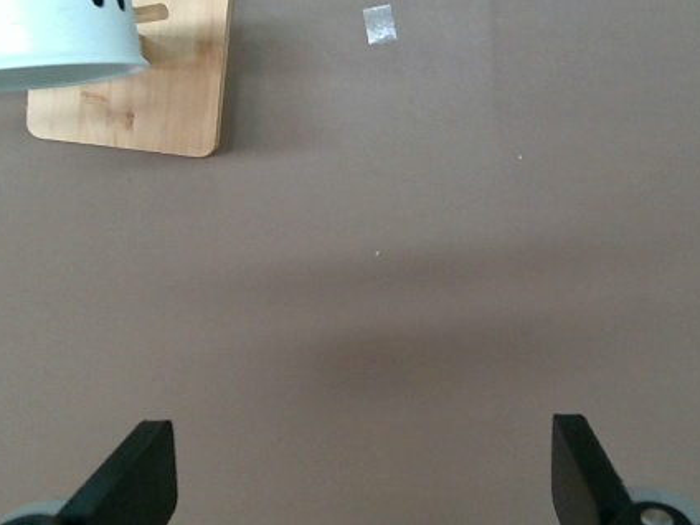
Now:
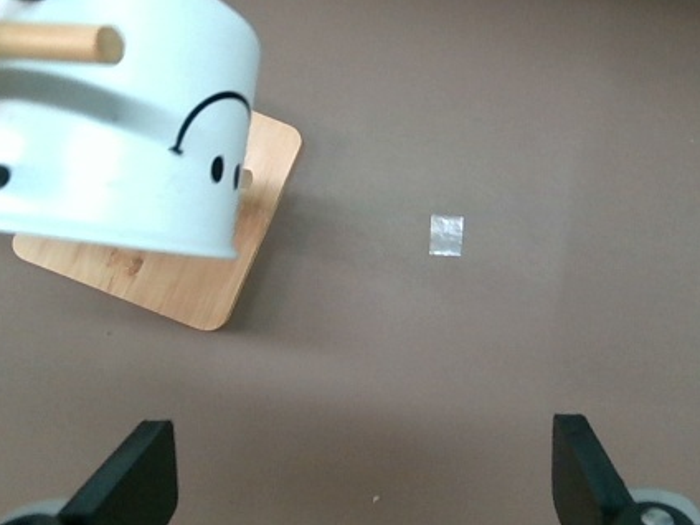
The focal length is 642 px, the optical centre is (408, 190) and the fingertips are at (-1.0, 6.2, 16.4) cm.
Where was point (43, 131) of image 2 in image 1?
out of view
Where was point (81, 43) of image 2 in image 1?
out of view
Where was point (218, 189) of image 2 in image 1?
[104, 11]
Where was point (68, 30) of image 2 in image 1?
out of view
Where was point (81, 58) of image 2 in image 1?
out of view
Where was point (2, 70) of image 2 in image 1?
out of view
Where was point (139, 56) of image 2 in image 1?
out of view
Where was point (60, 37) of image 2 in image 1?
out of view
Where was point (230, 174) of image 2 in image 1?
out of view
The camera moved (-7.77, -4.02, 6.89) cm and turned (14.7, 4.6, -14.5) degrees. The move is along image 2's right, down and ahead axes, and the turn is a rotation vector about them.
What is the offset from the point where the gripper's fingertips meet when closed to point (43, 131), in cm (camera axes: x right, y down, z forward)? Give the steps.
Same point in image 1: out of view, so can't triangulate
Depth ≈ 18.7 cm
Right of the camera = (x - centre x) × depth / focal length = (43 - 408) × 18.7 / 642 = -10.6 cm
Down from the camera = (y - centre y) × depth / focal length = (131 - 190) × 18.7 / 642 = -1.7 cm
Offset = (right, down, depth) - fingertips = (-10.6, -1.7, 18.7) - (-1.0, 6.2, 16.4) = (-9.6, -7.9, 2.3) cm
Would closing now pinch that exact spot? no
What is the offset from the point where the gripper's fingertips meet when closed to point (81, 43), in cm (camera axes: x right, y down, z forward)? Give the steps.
Same point in image 1: out of view, so can't triangulate
Depth ≈ 14.7 cm
Right of the camera = (x - centre x) × depth / focal length = (81 - 408) × 14.7 / 642 = -7.5 cm
Down from the camera = (y - centre y) × depth / focal length = (43 - 190) × 14.7 / 642 = -3.4 cm
Offset = (right, down, depth) - fingertips = (-7.5, -3.4, 14.7) - (-1.0, 6.2, 16.4) = (-6.5, -9.6, -1.7) cm
Would closing now pinch that exact spot? no
